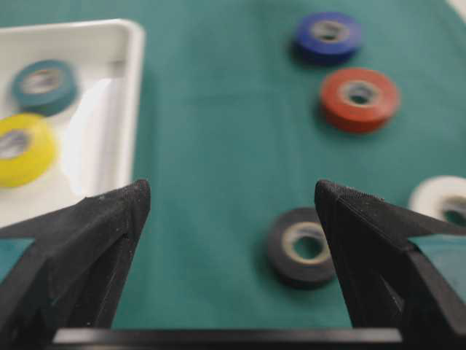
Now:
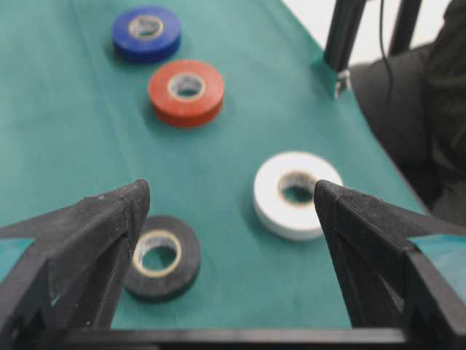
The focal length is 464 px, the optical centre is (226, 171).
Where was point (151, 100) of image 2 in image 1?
[321, 100]
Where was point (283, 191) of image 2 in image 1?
[441, 214]
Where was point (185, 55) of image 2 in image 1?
[363, 64]
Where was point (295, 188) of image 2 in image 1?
[454, 213]
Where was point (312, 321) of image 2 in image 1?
out of view
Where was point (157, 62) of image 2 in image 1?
[332, 65]
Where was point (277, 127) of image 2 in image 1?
[445, 151]
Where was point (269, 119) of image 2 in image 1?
[437, 140]
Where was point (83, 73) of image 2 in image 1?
[261, 64]
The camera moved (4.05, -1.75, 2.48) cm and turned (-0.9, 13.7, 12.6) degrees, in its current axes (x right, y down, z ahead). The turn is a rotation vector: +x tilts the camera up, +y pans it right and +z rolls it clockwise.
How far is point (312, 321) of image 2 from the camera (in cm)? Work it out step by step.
Same point in image 1: out of view, so can't triangulate
Depth ≈ 35.4 cm
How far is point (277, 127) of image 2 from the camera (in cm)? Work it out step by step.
Same point in image 1: (445, 151)
Lens distortion: small
Without the rotation = (445, 151) rotated by (0.9, -13.7, -12.6) degrees = (313, 113)
Parallax in x = 313 - 277 = 36 px
Pixels from centre = 313 - 226 = 87 px
Depth = (focal length * move right - pixels from centre * move ahead) / parallax = (464 * 4.05 - 87 * 2.48) / 36 = (1879.2 - 215.76) / 36 = 1663.44 / 36 = 46.2 cm
